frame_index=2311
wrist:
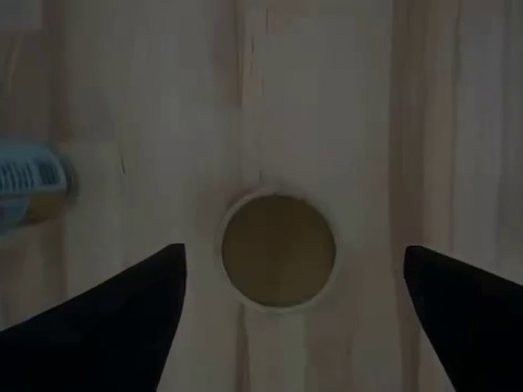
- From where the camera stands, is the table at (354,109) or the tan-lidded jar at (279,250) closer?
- the tan-lidded jar
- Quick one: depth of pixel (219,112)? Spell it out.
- twenty-six centimetres
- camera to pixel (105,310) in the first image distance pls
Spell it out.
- seven centimetres
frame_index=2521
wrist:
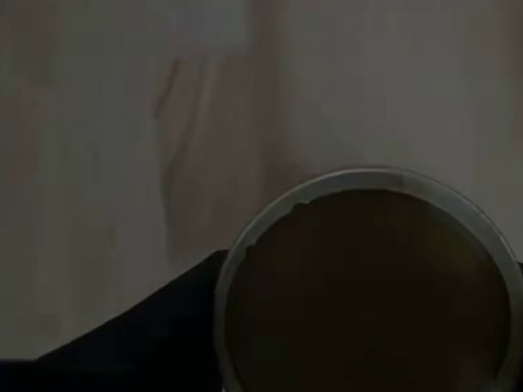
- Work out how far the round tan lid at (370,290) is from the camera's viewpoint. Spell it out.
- eight centimetres
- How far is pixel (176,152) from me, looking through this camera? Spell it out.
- twenty centimetres
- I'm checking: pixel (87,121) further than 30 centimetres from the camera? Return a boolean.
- false
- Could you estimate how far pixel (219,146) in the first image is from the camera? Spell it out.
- twenty-six centimetres
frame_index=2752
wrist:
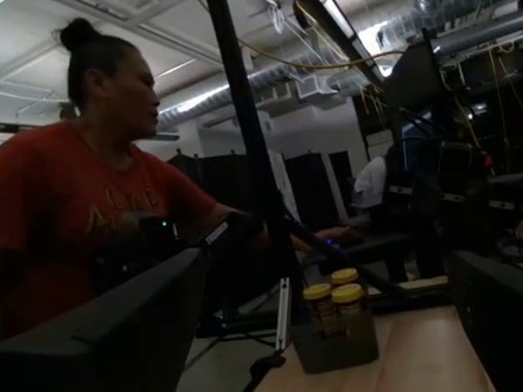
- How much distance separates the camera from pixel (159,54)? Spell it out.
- three hundred eighty-four centimetres
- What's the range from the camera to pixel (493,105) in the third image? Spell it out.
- four hundred thirty-six centimetres
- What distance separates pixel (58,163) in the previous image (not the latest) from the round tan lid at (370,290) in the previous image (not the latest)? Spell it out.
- seventeen centimetres
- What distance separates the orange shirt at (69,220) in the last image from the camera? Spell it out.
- seventy-four centimetres
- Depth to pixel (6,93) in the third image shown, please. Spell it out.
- three hundred ninety-eight centimetres
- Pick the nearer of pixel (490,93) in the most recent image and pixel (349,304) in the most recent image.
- pixel (349,304) in the most recent image
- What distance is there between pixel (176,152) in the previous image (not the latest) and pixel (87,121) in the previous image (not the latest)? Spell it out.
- four centimetres
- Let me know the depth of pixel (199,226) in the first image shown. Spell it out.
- twenty-seven centimetres
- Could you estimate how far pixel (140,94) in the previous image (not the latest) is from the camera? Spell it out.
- twenty centimetres
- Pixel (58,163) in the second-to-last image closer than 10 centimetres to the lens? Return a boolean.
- false
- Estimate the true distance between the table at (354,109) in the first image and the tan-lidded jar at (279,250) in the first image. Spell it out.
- fifteen centimetres
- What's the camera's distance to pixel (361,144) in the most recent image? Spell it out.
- four hundred sixty centimetres
